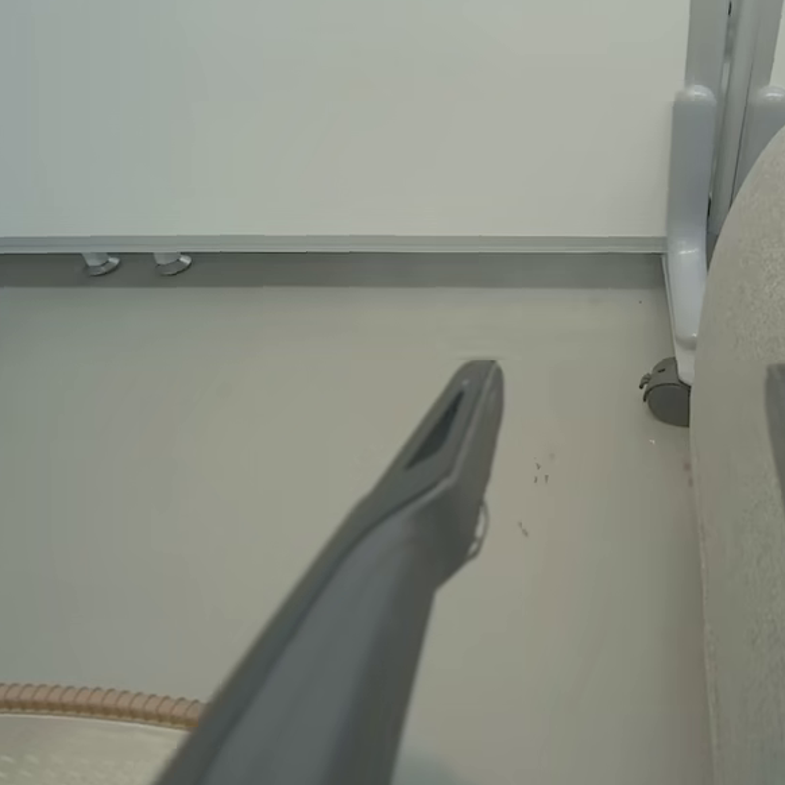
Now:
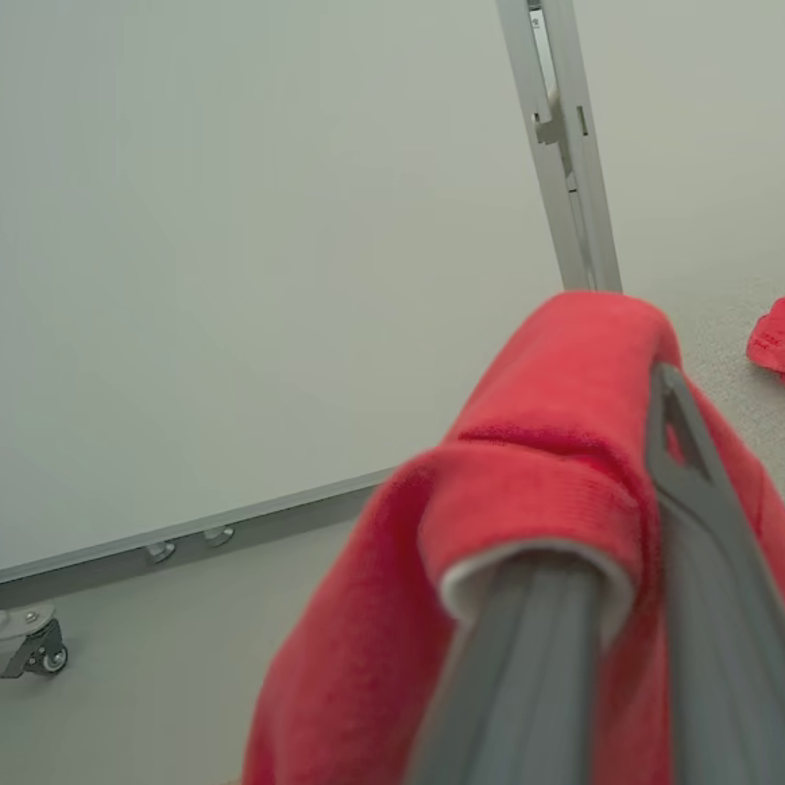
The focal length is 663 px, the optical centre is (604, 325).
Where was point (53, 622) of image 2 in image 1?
out of view
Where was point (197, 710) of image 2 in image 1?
[81, 480]
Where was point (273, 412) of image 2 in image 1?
[238, 118]
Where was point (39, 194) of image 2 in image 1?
out of view
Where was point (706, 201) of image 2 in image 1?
out of view
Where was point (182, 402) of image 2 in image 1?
[115, 72]
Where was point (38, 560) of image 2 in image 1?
out of view
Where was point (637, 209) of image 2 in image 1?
out of view
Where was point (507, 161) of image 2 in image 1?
out of view
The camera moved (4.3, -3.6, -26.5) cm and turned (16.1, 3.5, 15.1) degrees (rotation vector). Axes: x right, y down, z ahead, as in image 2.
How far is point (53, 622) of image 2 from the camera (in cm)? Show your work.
Match in image 1: out of view, so can't triangulate
Estimated depth ≈ 79.7 cm
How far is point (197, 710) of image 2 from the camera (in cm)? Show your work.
Match in image 1: (81, 480)
Lens distortion: too large to triangulate
Estimated depth ≈ 71.8 cm
